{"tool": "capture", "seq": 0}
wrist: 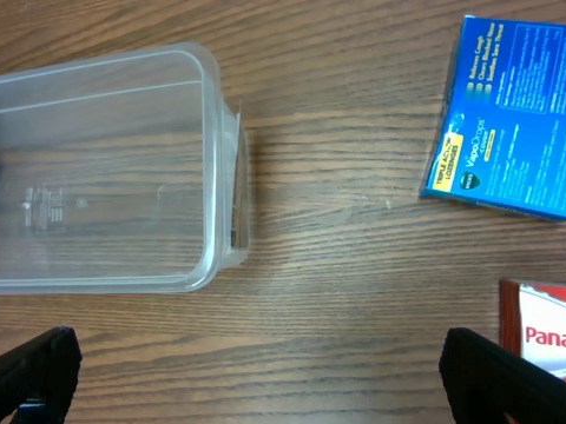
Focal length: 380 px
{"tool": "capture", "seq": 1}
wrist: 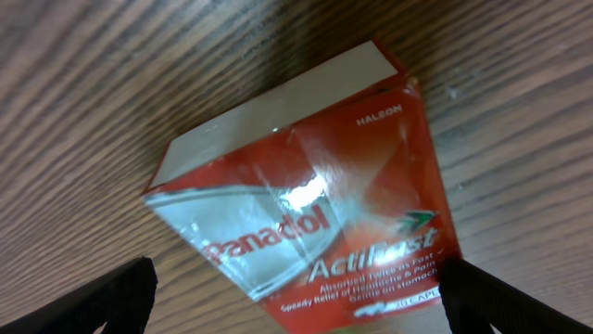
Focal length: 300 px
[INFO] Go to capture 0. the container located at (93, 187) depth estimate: 318 mm
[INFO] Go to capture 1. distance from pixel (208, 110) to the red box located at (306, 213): 45 mm
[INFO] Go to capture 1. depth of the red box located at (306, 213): 79 mm
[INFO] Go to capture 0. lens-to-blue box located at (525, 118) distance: 230 mm
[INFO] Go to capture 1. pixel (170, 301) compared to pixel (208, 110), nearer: Pixel (208, 110)
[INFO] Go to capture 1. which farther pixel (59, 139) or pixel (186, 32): Pixel (59, 139)
